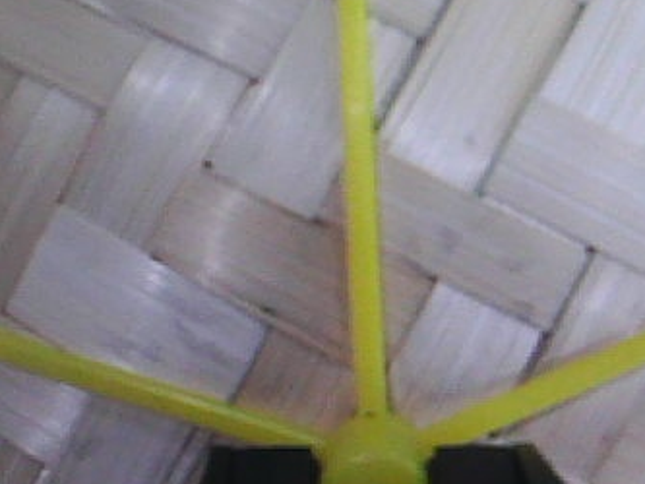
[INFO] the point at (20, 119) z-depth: 13 centimeters
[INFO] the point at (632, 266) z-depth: 13 centimeters
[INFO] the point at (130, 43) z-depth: 13 centimeters
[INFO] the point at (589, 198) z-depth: 13 centimeters
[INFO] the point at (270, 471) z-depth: 10 centimeters
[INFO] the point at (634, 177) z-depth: 13 centimeters
